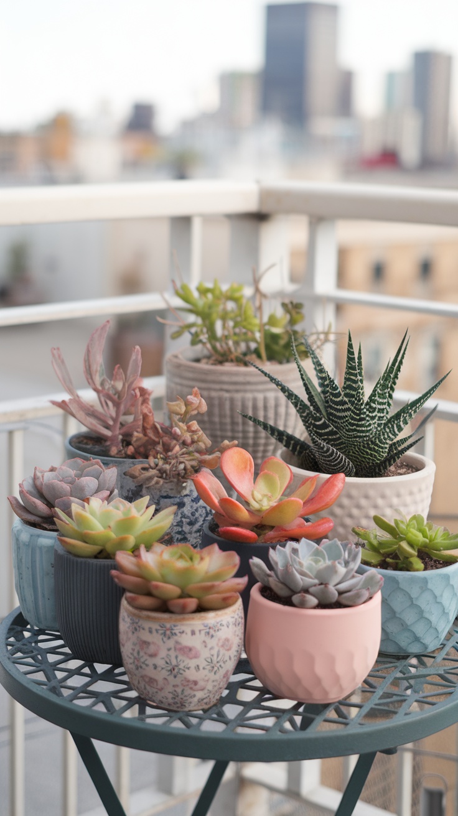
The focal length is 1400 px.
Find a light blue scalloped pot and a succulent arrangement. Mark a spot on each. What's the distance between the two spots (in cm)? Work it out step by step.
Light blue scalloped pot: pixel (34, 573), depth: about 107.7 cm
Succulent arrangement: pixel (348, 418), depth: about 114.6 cm
Difference across the image: about 27.5 cm
Depth difference = 114.6 - 107.7 = 6.9 cm
Total distance = sqrt(difference across the image^2 + depth difference^2) = sqrt(27.5^2 + 6.9^2) = 28.4 cm
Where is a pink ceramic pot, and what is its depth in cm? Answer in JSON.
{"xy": [312, 647], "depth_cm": 96.6}
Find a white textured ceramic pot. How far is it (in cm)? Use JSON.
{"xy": [374, 494], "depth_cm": 112.6}
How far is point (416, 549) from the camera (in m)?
1.077
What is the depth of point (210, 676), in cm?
95.6
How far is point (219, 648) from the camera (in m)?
0.956
